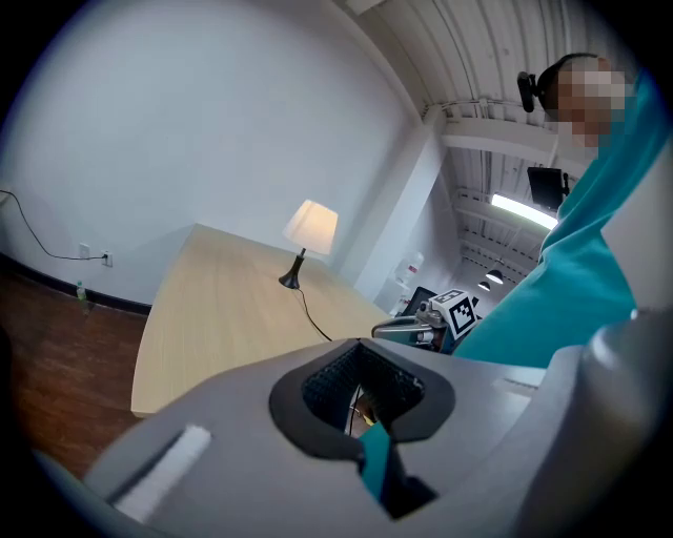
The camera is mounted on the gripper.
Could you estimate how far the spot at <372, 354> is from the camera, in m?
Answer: Roughly 0.083 meters
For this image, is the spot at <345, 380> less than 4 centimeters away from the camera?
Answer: No
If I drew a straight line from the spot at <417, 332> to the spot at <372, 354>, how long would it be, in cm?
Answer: Roughly 23.5 centimeters
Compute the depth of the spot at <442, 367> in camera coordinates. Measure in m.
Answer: Roughly 0.059 meters
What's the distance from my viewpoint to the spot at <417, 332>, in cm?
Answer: Roughly 26.6 centimeters
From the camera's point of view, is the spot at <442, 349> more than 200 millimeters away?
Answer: Yes
